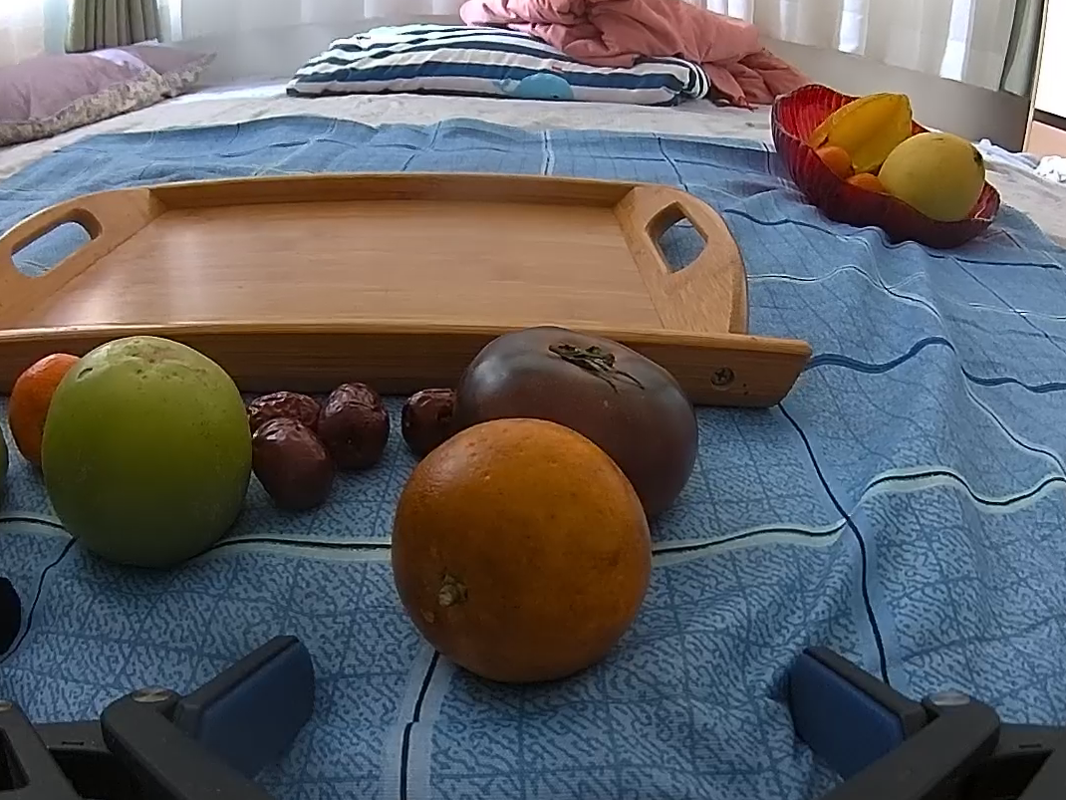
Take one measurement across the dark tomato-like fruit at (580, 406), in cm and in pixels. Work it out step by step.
Actual size ~ 6.3 cm
Endpoints: (474, 358), (694, 458)
Apparent size = sqrt((694 - 474)**2 + (458 - 358)**2) = 242 px
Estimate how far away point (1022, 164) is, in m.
1.15
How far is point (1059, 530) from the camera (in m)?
0.19
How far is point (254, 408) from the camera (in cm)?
21.0
